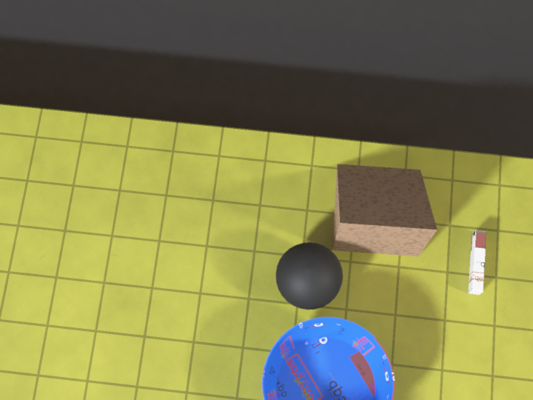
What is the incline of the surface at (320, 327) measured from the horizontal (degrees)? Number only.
75
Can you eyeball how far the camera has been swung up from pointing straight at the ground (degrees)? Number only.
17
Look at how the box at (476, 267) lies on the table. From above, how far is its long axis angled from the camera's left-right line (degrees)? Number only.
83
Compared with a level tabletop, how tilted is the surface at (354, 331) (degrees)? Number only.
76
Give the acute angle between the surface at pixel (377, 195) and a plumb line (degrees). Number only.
41
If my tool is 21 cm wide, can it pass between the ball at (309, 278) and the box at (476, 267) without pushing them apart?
No.
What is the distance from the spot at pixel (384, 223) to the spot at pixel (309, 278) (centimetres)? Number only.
8
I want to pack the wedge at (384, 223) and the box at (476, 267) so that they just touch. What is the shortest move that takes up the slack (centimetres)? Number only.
5
